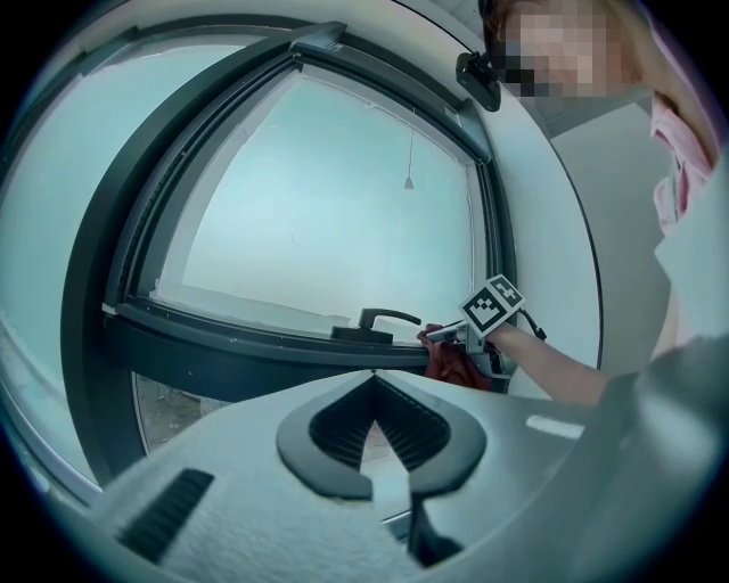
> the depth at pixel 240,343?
About 17.7 centimeters
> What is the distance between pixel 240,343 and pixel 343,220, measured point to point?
About 28.4 centimeters
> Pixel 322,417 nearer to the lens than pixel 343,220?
Yes
